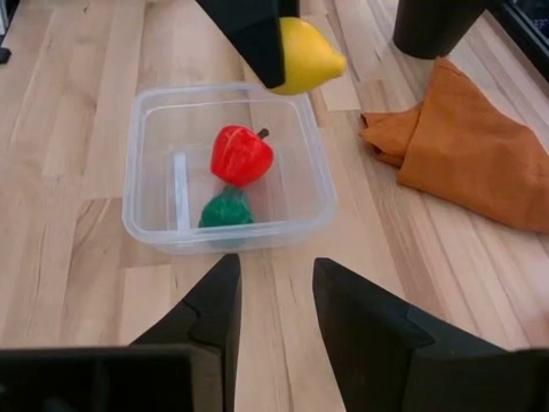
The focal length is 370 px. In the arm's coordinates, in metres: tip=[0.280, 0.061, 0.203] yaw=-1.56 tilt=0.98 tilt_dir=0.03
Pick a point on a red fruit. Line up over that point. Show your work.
Red fruit: pixel (240, 153)
Where the gripper would land: (261, 395)
Gap right in the picture ≈ -0.015 m
Gap up in the picture ≈ 0.195 m
Picture right, in the arm's axes = (cos(yaw), sin(yaw)) = (cos(-1.56), sin(-1.56)) = (0.011, -1.000)
Picture up, in the arm's axes = (-sin(yaw), cos(yaw)) = (1.000, 0.011)
Move = gap right × picture right + gap up × picture up = -0.015 × (0.011, -1.000) + 0.195 × (1.000, 0.011) = (0.195, 0.017) m
Goal = tip + move = (0.280, 0.061) + (0.195, 0.017) = (0.475, 0.078) m
Length of the move = √(0.195² + 0.017²) = 0.196 m
Lined up to begin with (within 0.02 m)? 0.196 ≥ 0.02, so no
